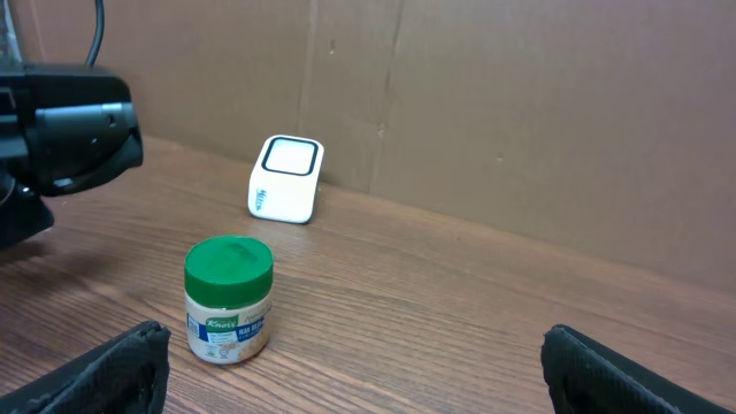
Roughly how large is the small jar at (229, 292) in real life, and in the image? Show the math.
Physical size: about 9.8 cm
Edges: (229, 236), (229, 362)
Size in pixels = 362 - 236 = 126 px
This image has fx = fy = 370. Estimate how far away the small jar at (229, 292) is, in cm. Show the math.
Distance = focal length * physical size / size in pixels = 370 * 9.8 / 126 = 28.8 cm
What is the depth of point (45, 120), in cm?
21.9
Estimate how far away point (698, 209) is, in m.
0.525
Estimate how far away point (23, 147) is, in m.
0.216
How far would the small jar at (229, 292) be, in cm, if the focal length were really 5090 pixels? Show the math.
Distance = focal length * physical size / size in pixels = 5090 * 9.8 / 126 = 395.9 cm
